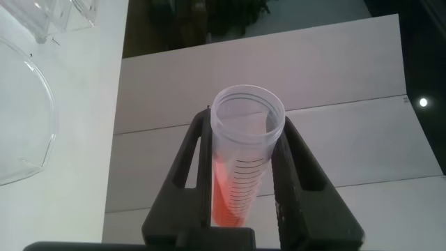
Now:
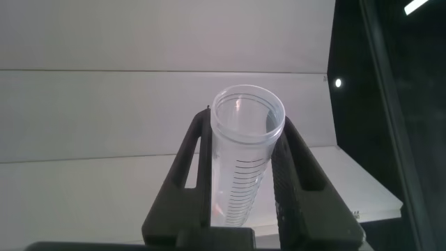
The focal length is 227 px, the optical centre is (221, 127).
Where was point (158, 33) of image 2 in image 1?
[224, 84]
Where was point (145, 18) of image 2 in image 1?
[212, 74]
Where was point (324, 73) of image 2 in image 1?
[403, 94]
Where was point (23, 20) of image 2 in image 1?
[123, 93]
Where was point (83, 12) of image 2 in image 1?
[165, 79]
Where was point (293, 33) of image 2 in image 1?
[358, 61]
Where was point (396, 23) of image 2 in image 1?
out of view
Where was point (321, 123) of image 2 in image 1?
[412, 150]
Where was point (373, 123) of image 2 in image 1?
out of view
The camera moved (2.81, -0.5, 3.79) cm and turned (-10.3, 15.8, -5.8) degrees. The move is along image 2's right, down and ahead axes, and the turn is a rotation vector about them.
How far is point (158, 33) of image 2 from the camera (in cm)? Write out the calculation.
In image 1: (224, 84)
Lens distortion: small
Corrected for the turn = (224, 84) rotated by (10.3, -15.8, 5.8) degrees = (165, 35)
Disparity in x = 165 - 158 = 7 px, too small to triangulate
Estimated depth ≈ 102.9 cm
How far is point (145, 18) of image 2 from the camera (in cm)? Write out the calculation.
In image 1: (212, 74)
Lens distortion: small
Corrected for the turn = (212, 74) rotated by (10.3, -15.8, 5.8) degrees = (153, 20)
Disparity in x = 153 - 145 = 8 px, too small to triangulate
Estimated depth ≈ 100.5 cm
